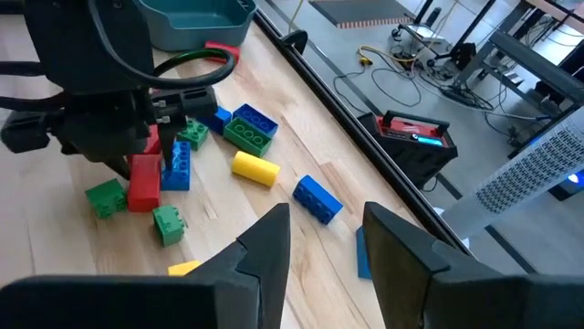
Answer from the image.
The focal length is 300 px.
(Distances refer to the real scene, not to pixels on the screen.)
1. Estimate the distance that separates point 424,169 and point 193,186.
Estimated: 1440 millimetres.
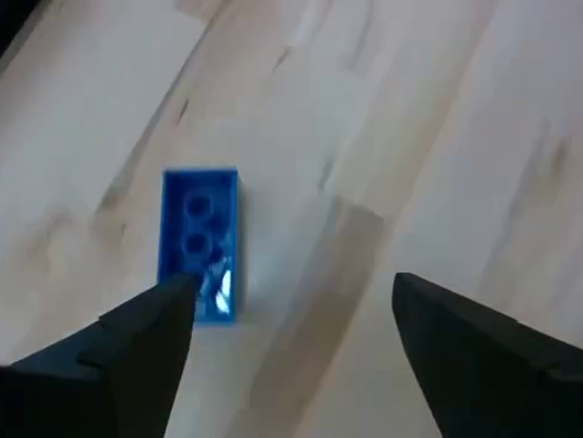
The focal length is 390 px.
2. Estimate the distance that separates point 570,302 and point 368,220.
Estimated: 94 millimetres.
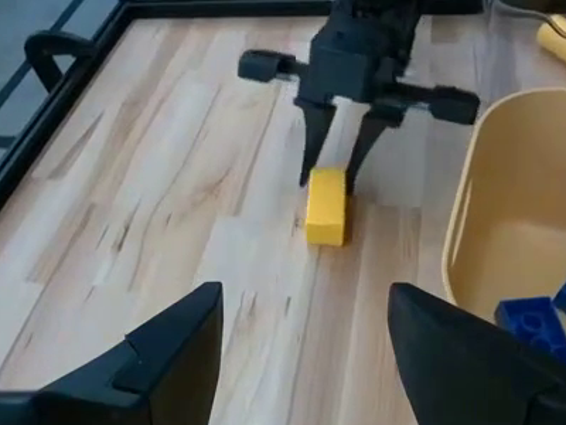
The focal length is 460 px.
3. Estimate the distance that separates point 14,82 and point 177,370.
Estimated: 2727 millimetres.
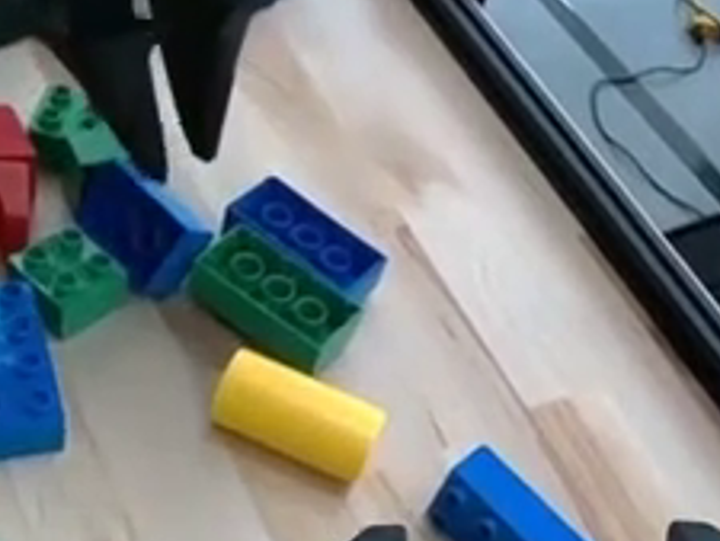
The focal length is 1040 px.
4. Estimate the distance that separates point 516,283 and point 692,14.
Estimated: 2537 millimetres.
